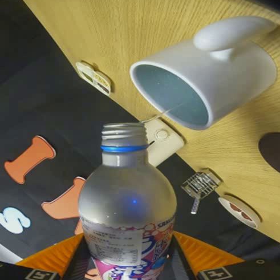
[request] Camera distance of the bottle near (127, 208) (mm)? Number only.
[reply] 86
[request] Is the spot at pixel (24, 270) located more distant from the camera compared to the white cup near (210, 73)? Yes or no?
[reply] no
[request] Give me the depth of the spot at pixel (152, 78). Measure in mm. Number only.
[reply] 140
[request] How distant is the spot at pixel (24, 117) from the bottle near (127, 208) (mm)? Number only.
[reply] 802
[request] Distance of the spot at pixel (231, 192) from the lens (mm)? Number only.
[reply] 476
